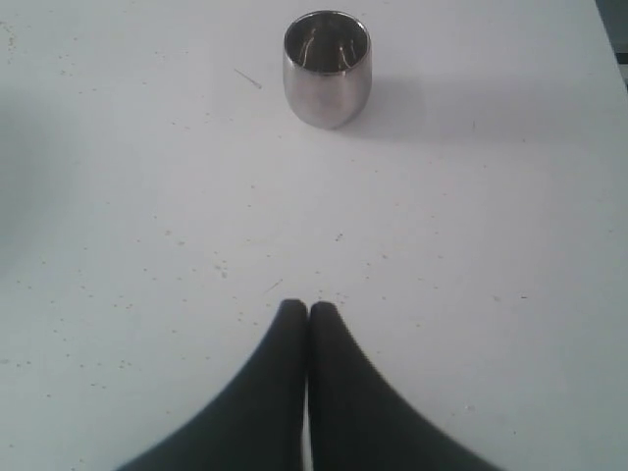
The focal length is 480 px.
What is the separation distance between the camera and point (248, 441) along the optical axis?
0.209 ft

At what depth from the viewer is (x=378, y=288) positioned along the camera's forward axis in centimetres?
36.2

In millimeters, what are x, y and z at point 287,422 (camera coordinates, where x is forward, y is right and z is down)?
(69, -4, 30)

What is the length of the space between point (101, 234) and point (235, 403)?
36.1cm

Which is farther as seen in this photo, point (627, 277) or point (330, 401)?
point (627, 277)

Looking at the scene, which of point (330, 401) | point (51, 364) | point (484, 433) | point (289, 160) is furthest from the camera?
point (289, 160)

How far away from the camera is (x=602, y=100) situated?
424mm

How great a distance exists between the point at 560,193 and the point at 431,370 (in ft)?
0.580

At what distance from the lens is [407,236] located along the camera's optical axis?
380mm

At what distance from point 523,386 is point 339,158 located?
22.2 centimetres

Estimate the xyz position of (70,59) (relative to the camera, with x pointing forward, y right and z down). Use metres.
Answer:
(0.494, -0.246, -0.157)

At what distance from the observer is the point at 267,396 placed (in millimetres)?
77

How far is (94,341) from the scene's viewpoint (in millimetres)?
357

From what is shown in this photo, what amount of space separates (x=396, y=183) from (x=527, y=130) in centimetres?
12.3

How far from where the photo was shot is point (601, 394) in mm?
317

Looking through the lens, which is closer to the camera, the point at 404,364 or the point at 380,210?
the point at 404,364

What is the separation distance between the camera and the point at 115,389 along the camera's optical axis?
34.0 cm

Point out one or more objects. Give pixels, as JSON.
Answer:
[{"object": "small steel cup", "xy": [326, 69]}]
